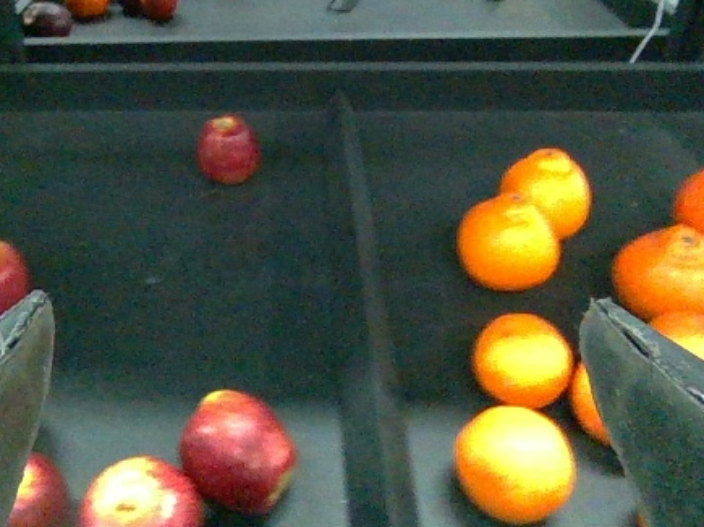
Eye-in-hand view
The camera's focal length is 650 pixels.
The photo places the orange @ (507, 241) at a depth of 0.605 m.
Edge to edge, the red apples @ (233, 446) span 0.080 m.
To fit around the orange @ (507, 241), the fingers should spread 0.094 m.
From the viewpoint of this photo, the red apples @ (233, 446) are 0.438 m away.
